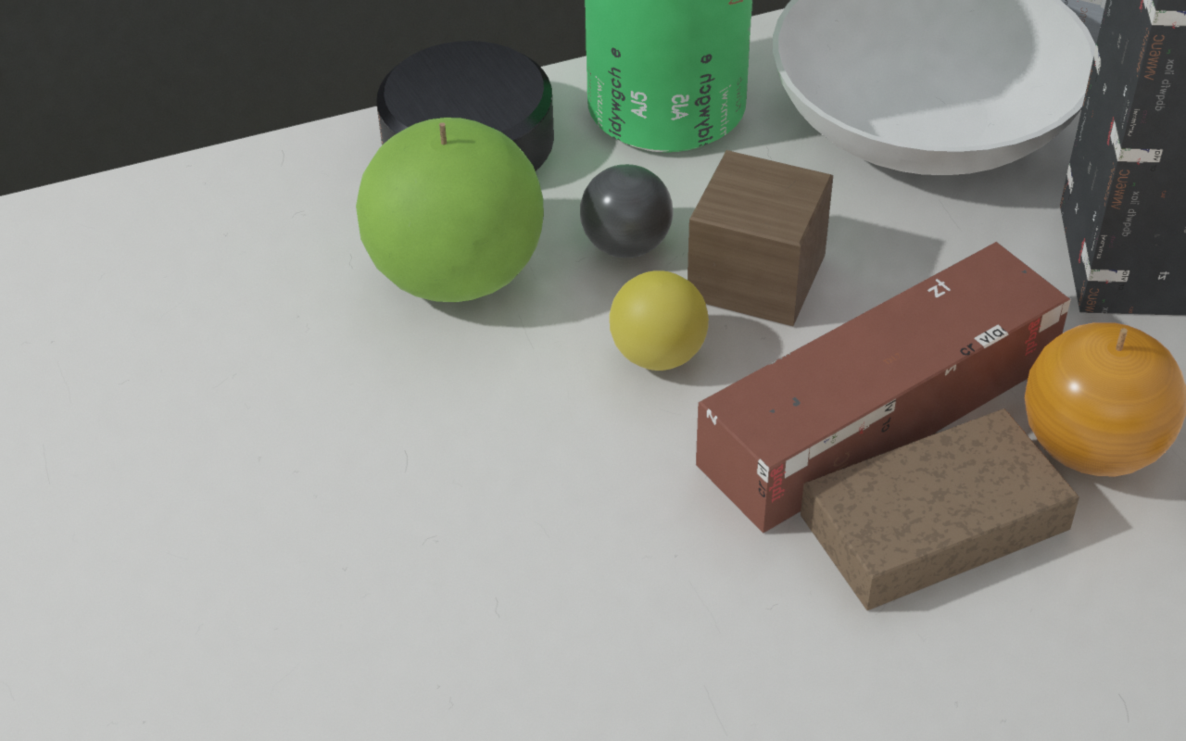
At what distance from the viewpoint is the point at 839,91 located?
91.5 cm

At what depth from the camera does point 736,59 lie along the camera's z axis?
86.4 cm

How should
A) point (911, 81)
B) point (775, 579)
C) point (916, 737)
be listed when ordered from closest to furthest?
point (916, 737)
point (775, 579)
point (911, 81)

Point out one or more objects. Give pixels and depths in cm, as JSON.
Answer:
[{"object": "box", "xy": [937, 508], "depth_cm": 70.6}, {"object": "cube", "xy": [759, 236], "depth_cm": 77.6}]

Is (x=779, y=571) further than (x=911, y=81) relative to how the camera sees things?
No

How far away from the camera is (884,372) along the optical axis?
73.2cm

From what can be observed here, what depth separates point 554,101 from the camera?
92.2 cm

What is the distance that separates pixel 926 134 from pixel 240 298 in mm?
342

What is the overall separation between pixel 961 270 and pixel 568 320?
0.570 ft

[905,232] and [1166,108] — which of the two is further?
[905,232]

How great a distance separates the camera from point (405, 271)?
782 mm

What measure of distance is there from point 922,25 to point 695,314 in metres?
0.263

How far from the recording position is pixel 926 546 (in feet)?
2.273

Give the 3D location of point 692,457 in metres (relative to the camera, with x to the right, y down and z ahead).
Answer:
(0.041, 0.036, 0.755)

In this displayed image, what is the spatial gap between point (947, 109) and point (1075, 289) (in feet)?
0.436

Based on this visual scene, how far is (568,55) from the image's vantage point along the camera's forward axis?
1404mm

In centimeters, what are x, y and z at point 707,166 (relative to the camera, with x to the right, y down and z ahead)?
(5.6, -10.0, 88.4)

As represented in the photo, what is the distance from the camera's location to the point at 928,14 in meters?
0.935
